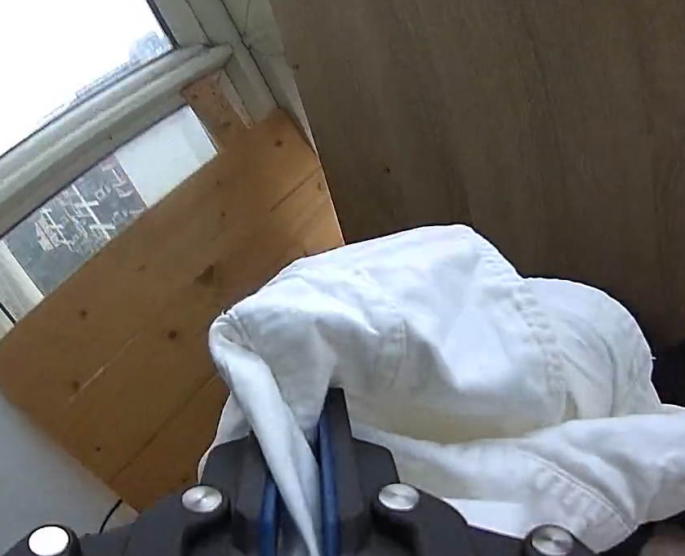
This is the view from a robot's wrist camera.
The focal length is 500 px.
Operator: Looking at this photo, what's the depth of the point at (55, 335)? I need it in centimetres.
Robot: 40.1 centimetres
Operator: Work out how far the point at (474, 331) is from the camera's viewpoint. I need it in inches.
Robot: 5.3 inches
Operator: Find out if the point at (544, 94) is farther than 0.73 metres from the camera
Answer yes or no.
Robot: no
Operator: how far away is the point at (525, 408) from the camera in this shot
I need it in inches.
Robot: 5.0 inches
